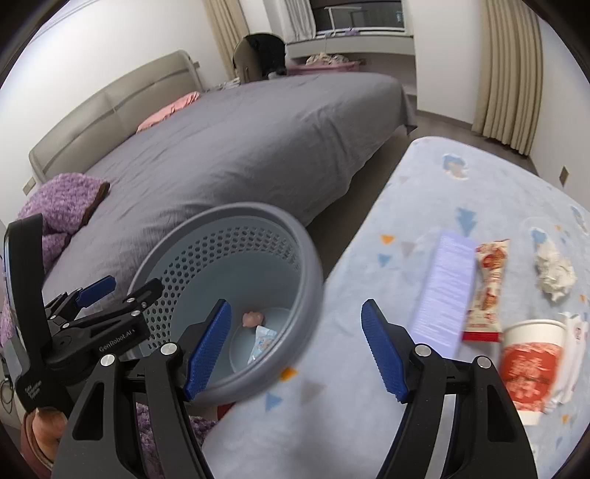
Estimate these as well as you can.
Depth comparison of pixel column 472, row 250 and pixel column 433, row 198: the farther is pixel column 433, row 198.
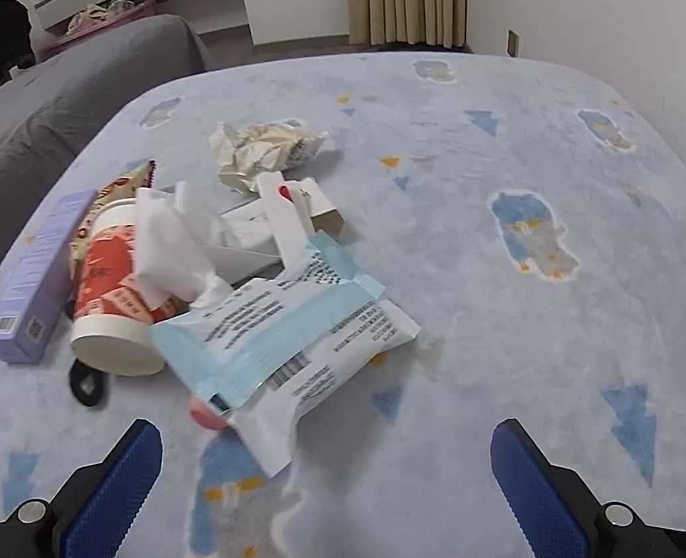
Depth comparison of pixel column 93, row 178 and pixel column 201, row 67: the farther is pixel column 201, row 67.
